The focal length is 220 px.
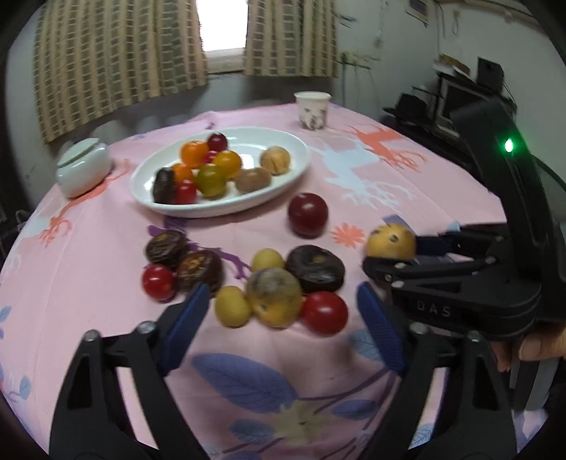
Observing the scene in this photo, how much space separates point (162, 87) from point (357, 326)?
97.9cm

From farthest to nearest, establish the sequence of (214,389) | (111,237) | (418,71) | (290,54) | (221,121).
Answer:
(418,71) → (290,54) → (221,121) → (111,237) → (214,389)

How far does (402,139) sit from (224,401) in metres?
0.508

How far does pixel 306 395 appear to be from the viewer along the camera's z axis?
102 mm

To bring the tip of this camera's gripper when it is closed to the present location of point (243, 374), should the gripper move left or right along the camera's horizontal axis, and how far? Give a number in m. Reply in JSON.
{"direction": "left", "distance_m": 0.025}

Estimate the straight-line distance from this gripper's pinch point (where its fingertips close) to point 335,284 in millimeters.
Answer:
38

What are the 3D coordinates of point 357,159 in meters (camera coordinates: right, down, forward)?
(0.120, -0.105, 0.326)

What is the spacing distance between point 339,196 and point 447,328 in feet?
0.664

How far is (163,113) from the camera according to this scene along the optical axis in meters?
0.814

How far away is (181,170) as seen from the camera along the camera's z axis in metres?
0.236

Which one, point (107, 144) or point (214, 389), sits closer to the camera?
point (214, 389)

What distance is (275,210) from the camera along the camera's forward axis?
0.235 meters

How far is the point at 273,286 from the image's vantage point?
122 millimetres

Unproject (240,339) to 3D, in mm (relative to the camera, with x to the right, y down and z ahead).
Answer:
(-29, 79, 133)

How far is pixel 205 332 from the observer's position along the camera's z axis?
0.135m

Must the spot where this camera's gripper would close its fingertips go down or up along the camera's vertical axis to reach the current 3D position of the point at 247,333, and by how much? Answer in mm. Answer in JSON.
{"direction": "down", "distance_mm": 41}

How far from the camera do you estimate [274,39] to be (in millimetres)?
683

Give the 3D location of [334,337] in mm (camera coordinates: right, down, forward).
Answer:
(36, 78, 133)

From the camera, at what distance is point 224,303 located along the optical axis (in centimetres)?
13.3

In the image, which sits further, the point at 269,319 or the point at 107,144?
the point at 107,144

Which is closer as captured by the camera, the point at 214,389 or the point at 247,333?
the point at 214,389

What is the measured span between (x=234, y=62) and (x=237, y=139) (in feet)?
2.485

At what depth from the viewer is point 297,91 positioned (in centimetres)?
97.7

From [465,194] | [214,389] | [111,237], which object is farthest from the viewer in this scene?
[465,194]

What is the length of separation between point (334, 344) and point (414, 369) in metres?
0.091

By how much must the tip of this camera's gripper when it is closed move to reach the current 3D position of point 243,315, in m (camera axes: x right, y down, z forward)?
(-0.026, 0.025, 0.002)

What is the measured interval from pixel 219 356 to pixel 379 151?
1.246 feet
